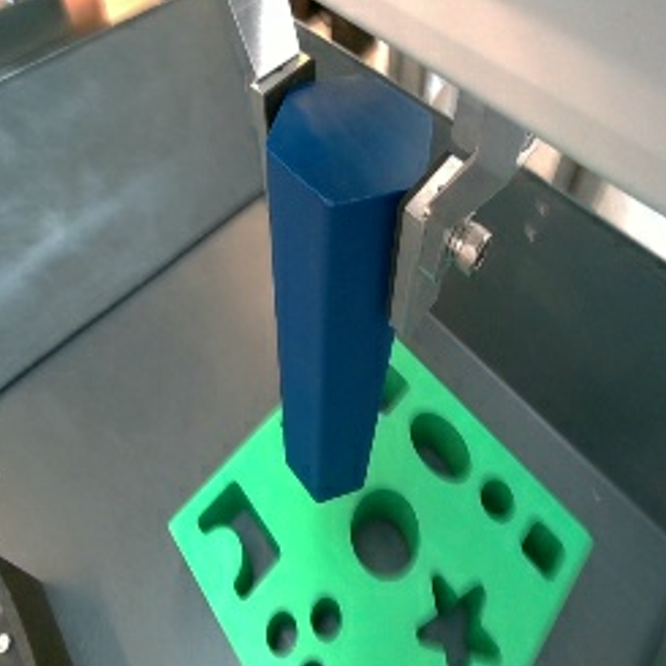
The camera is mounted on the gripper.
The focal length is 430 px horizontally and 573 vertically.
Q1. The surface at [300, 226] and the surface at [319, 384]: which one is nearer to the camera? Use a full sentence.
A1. From the camera's viewpoint, the closer of the surface at [300, 226] and the surface at [319, 384] is the surface at [300, 226].

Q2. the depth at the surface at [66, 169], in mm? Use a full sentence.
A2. In camera coordinates, the surface at [66, 169] has a depth of 434 mm.

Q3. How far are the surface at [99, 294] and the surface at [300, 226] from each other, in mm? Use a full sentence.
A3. The straight-line distance between the surface at [99, 294] and the surface at [300, 226] is 441 mm.

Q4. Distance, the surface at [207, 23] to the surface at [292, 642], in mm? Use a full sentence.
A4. As the crow flies, the surface at [207, 23] to the surface at [292, 642] is 513 mm.

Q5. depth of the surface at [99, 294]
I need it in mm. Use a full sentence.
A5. In this image, the depth of the surface at [99, 294] is roughly 477 mm.

